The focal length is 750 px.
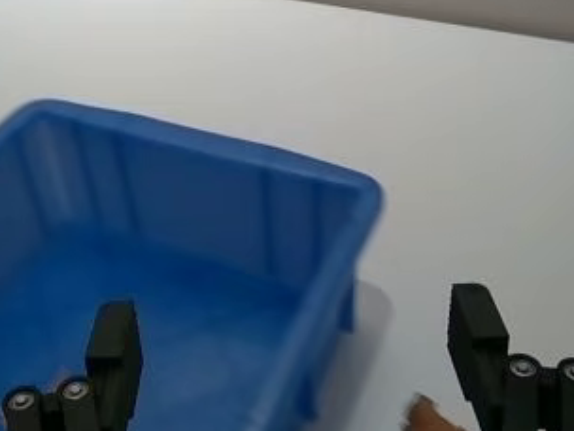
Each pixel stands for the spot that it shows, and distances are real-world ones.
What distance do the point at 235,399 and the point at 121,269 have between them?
9.0 cm

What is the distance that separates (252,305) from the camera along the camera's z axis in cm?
35.1

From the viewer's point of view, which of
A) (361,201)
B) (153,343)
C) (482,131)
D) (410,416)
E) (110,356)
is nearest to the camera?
(110,356)

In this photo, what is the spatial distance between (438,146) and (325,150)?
6.6cm

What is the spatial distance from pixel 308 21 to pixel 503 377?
1.374 ft

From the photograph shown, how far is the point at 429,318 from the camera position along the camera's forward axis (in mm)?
349

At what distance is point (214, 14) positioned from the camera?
1.803 ft

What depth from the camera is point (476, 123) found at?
451mm

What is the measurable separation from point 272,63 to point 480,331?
0.363m

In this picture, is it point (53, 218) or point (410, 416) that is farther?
point (53, 218)

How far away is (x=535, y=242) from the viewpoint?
381mm

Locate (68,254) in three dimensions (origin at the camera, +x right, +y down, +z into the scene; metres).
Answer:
(-0.108, 0.019, 0.371)

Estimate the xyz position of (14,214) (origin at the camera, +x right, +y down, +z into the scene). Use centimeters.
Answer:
(-12.9, -0.1, 35.1)

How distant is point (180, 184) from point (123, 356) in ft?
0.608

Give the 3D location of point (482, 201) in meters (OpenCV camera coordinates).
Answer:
(0.105, -0.008, 0.403)

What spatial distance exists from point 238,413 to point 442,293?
11.2cm

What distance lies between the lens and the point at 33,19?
1.813 feet

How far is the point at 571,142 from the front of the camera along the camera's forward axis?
436 millimetres

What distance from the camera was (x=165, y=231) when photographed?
368 millimetres

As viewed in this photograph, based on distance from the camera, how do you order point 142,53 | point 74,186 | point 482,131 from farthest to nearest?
point 142,53 → point 482,131 → point 74,186

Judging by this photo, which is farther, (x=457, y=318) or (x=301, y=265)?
(x=301, y=265)

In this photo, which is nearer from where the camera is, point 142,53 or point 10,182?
point 10,182

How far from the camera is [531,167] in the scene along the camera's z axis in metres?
0.422
